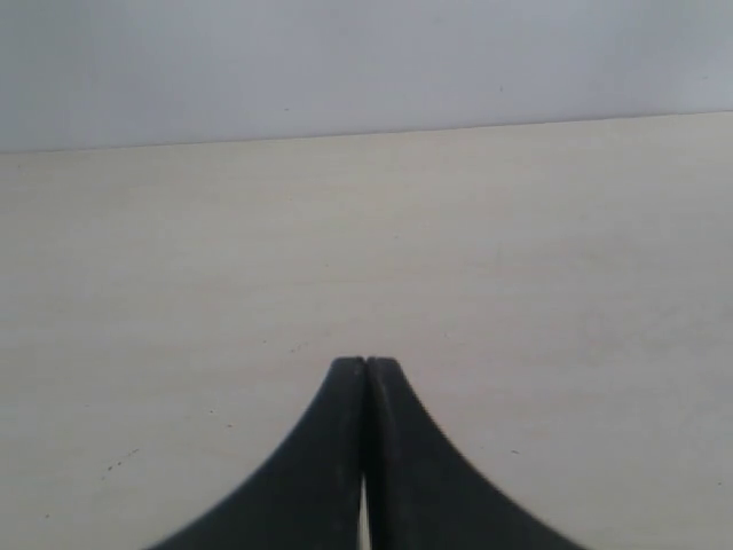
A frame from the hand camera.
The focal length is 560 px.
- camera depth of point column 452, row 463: 7.8 cm
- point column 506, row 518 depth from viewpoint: 6.5 cm
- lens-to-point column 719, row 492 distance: 28.6 cm
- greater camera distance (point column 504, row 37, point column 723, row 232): point column 504, row 37
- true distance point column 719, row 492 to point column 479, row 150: 41.9 cm
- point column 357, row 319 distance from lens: 40.4 cm
